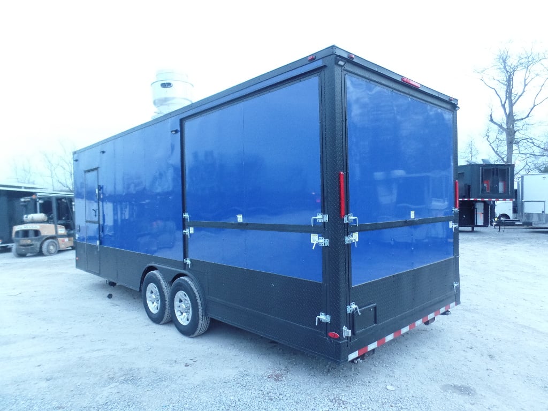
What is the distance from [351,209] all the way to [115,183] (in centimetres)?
512

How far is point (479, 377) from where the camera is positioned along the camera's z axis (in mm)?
3789

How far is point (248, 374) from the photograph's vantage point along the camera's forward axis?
13.1 ft

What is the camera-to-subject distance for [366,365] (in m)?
4.12

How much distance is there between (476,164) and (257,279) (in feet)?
53.7

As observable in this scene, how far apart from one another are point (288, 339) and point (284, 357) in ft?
2.36

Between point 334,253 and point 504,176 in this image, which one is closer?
point 334,253

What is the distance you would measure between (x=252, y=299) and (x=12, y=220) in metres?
17.3

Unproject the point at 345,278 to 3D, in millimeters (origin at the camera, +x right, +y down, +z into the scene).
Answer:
(667, 677, 3393)

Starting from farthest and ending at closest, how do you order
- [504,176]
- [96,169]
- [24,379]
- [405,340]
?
1. [504,176]
2. [96,169]
3. [405,340]
4. [24,379]

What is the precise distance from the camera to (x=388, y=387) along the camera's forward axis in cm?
364

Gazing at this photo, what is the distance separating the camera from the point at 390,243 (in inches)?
156

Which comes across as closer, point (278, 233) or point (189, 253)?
point (278, 233)

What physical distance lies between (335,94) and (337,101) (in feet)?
0.24

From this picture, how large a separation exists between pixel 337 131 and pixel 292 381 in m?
2.58

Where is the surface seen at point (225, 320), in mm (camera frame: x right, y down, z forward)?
(-612, 1436, 4578)

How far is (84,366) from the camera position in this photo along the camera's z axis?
4324 mm

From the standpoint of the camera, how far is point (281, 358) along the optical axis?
14.4 feet

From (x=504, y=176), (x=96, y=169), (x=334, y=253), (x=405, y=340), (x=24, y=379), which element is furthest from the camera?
(x=504, y=176)

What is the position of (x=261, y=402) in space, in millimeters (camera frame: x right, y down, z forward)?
(-118, 1843, 3420)

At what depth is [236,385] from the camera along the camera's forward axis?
3.76 meters

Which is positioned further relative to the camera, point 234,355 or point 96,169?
point 96,169

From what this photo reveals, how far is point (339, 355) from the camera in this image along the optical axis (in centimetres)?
333
